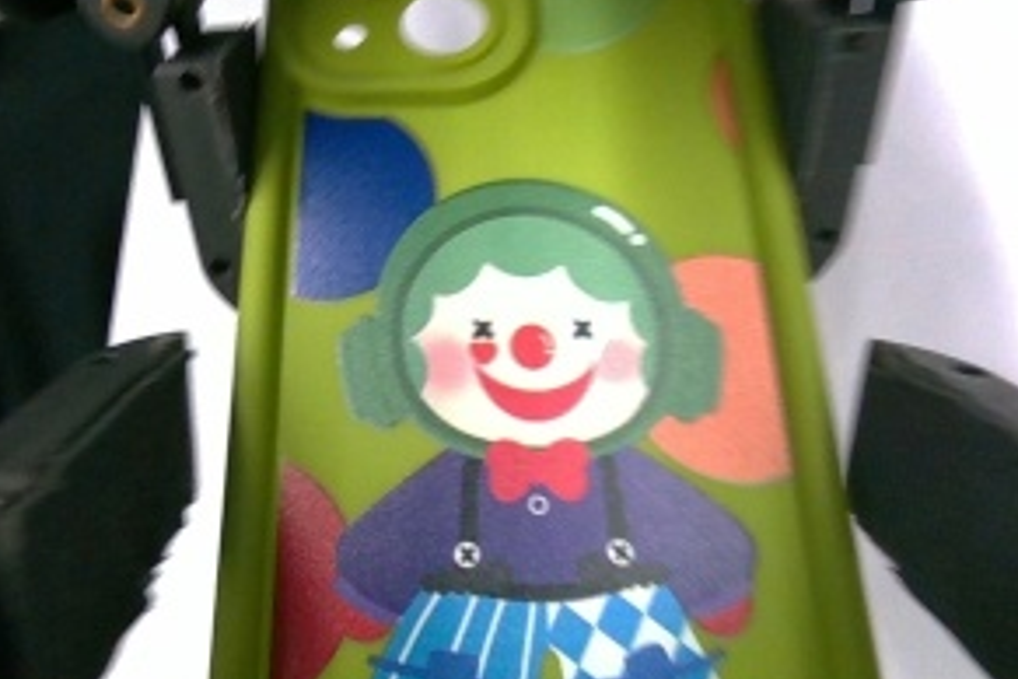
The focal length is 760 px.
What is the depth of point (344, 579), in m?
0.091
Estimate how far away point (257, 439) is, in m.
0.094
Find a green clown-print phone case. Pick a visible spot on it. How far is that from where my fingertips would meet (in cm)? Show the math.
Where the fingertips would meet: at (504, 355), depth ≈ 11.2 cm
Green clown-print phone case: at (540, 533), depth ≈ 9.2 cm
Forward = object depth - fingertip depth = 9.2 - 11.2 = -2.0 cm
Right of the fingertips ≈ 0.3 cm
Down from the fingertips ≈ 2.0 cm
Total distance = sqrt(forward^2 + right^2 + down^2) = sqrt((-2.0)^2 + 0.3^2 + 2.0^2) = 2.8 cm
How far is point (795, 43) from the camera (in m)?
0.105
